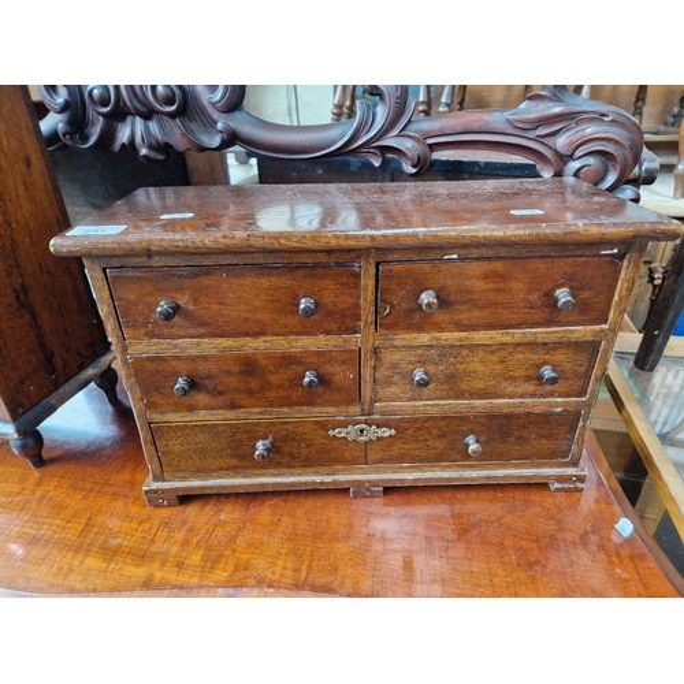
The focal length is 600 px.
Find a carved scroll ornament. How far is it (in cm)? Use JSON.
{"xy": [365, 134], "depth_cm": 61.0}
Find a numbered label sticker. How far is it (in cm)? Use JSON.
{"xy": [96, 230], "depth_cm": 46.2}
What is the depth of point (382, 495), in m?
0.583
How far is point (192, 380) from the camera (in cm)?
51.9
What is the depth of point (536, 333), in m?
0.502
